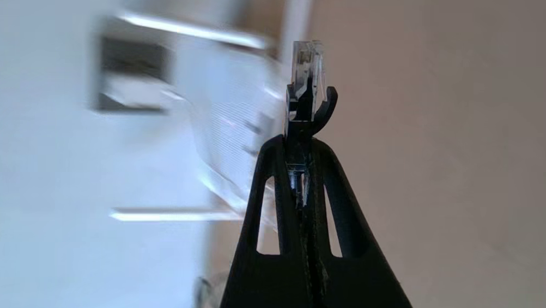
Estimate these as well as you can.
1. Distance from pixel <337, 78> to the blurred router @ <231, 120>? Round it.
6 in
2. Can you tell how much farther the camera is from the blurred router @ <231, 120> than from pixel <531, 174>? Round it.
8 in
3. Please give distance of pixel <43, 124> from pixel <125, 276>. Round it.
10 in
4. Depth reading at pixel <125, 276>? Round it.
21 in
